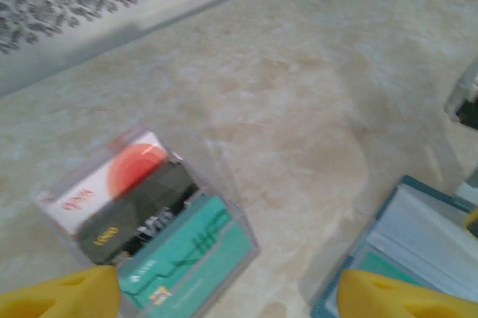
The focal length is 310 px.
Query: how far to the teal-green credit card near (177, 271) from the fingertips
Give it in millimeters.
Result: 126 mm
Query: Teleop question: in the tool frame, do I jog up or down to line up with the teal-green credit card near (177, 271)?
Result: down
